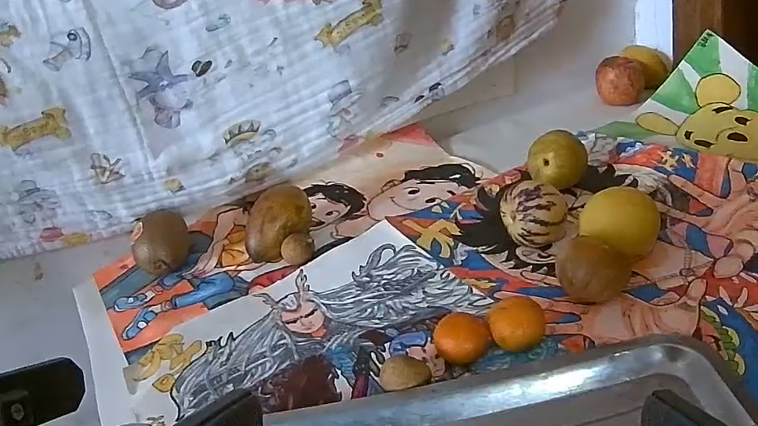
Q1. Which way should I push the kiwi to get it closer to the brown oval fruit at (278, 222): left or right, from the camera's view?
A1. right

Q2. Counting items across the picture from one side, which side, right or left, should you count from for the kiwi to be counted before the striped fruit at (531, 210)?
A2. left

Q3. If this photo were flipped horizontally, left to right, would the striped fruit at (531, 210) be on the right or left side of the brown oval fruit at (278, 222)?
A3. left

